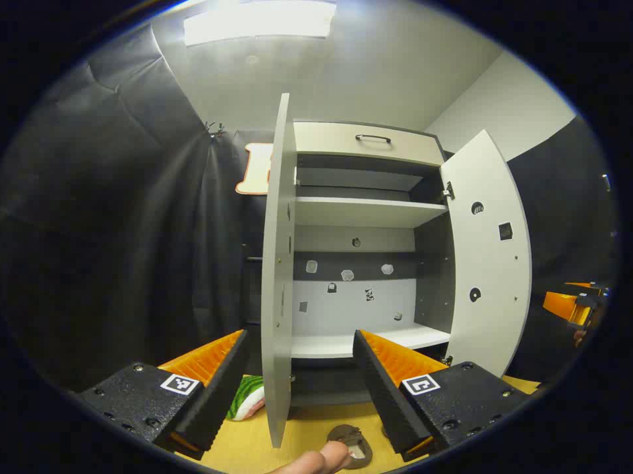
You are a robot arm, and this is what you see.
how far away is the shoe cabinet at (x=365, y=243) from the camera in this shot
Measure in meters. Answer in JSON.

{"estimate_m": 0.752}

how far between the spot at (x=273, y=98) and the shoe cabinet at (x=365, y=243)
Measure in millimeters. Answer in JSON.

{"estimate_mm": 1672}

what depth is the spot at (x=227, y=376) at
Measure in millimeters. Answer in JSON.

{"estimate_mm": 84}

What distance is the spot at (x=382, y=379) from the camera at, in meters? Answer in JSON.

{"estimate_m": 0.079}

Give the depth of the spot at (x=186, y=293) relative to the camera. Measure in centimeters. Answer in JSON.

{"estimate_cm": 61.6}

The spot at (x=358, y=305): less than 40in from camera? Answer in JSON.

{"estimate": true}

